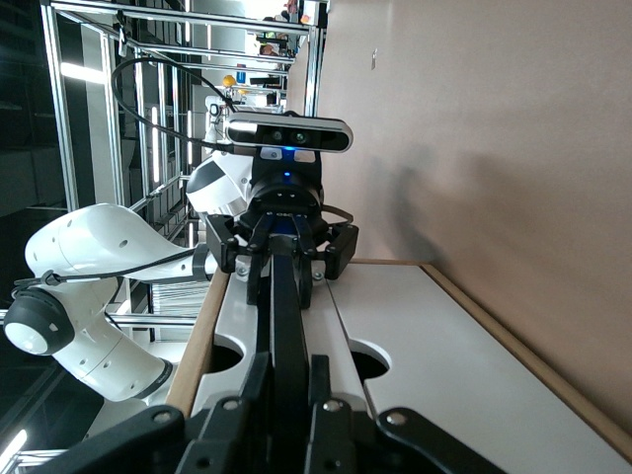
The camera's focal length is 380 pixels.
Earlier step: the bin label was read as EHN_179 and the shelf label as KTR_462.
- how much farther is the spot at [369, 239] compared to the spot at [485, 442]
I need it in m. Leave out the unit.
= 0.451
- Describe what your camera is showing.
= The view, which appears turned on its side, shows a white robot arm with a black gripper and a silver camera mounted on it, next to a white panel with wooden edges and round cutouts, with metal framing and lights behind.
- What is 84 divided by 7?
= 84 divided by 7 is 12.
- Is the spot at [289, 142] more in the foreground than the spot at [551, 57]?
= No.
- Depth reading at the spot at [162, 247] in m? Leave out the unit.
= 0.510
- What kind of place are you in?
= You are in an indoor workspace that looks like a robotics lab, with metal framing and bright strip lights.
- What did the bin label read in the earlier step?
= EHN_179
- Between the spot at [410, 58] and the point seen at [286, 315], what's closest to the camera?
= point seen at [286, 315]
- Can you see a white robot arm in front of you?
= Yes, there is a white robot arm with dark joint sections in view.
